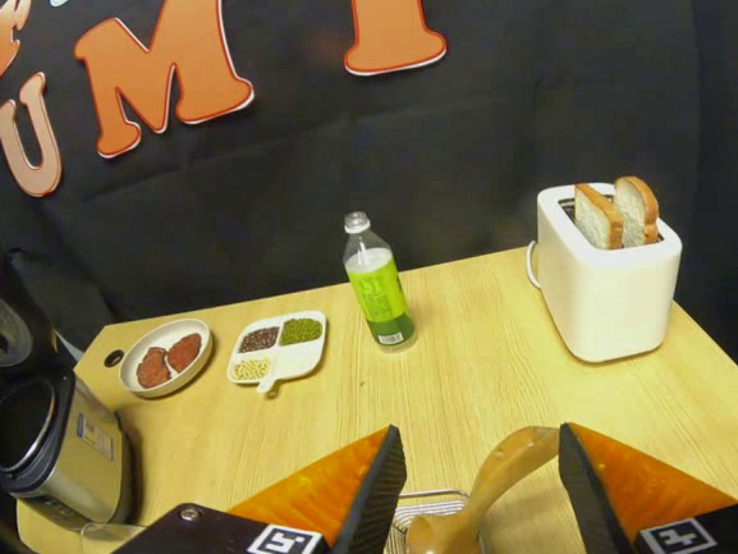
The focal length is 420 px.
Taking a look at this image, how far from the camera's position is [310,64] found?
0.568m

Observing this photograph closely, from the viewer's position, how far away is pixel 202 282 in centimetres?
82.0

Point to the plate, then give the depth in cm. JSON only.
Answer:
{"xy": [165, 357], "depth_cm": 65.4}

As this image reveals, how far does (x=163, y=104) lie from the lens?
60.5 centimetres

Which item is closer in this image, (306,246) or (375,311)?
(375,311)

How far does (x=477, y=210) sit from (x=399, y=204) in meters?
0.139

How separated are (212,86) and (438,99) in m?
0.381

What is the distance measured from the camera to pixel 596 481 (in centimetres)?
9.2

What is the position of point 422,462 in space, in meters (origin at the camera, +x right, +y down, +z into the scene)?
(0.042, 0.208, 0.369)

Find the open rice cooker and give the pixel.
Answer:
[37,416]

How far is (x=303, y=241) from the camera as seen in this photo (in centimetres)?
74.8

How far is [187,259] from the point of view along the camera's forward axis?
79.2cm

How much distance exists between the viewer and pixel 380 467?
121mm

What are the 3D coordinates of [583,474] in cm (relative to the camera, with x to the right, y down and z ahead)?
(6.1, 7.1, 10.1)

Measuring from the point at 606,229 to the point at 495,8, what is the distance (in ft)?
1.505

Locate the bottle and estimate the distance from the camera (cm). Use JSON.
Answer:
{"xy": [377, 282], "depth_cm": 48.5}

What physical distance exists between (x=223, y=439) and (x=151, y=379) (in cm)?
21.8

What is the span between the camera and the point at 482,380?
44.2 cm

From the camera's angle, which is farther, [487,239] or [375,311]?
[487,239]

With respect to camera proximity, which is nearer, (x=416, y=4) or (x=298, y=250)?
(x=416, y=4)
